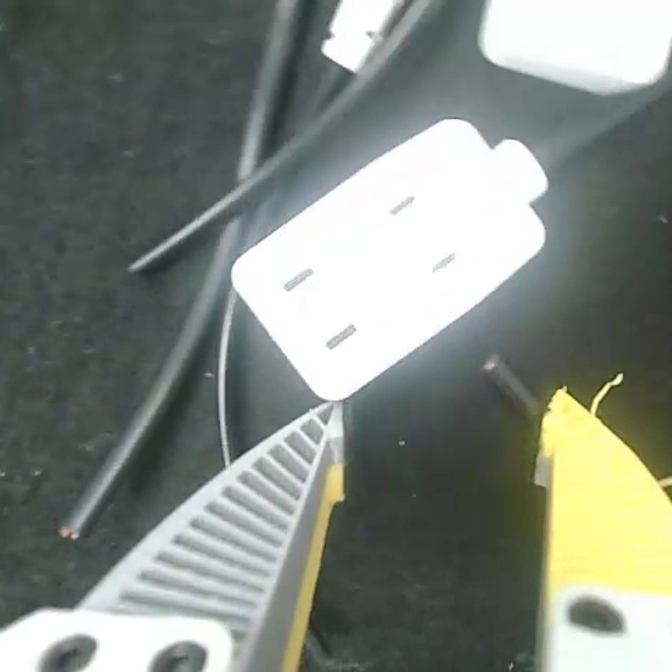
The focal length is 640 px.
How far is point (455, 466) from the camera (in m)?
0.139
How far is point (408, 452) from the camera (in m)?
0.138
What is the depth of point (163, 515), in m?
0.134
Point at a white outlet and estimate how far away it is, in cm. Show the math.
Location: (389, 259)
Endpoints: (274, 341), (532, 155)
Span in pixels = √((532 - 274)² + (341 - 155)²) = 318 px
True span ≈ 5.8 cm
Depth = focal length × true span / span in pixels = 640 × 5.8 / 318 = 11.7 cm
